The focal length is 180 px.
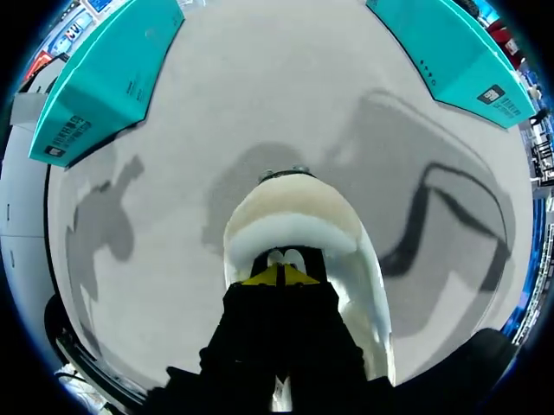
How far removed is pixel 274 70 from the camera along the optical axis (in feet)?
0.588

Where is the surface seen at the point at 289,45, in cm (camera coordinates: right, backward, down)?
(1.1, -18.3, -20.7)

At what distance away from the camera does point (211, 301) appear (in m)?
0.161

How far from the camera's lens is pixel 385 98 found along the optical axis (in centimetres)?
16.8

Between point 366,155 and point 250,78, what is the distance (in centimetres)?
15.6

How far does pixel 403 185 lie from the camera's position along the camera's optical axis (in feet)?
0.520

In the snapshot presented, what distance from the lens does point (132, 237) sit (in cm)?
17.3

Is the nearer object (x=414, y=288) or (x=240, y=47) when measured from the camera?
(x=414, y=288)

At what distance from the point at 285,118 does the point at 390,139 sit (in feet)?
0.377

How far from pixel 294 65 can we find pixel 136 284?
34.7 centimetres

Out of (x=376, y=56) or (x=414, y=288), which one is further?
(x=376, y=56)

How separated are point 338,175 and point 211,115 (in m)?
0.149

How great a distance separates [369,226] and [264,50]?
0.247m

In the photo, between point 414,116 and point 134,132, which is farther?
point 134,132

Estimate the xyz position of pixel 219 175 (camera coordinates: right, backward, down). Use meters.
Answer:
(-0.060, -0.171, -0.023)

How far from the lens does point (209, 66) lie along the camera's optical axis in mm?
187

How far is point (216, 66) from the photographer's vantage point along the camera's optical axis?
0.186m

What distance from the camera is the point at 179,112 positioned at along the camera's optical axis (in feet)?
0.597

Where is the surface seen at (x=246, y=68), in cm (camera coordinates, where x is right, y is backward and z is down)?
(-4.3, -18.2, -16.1)

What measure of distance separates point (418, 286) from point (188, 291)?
0.843ft

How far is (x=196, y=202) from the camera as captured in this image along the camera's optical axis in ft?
0.559
